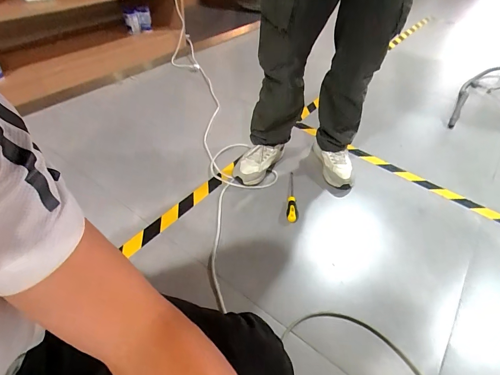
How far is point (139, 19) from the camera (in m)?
1.56
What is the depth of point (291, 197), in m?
1.06
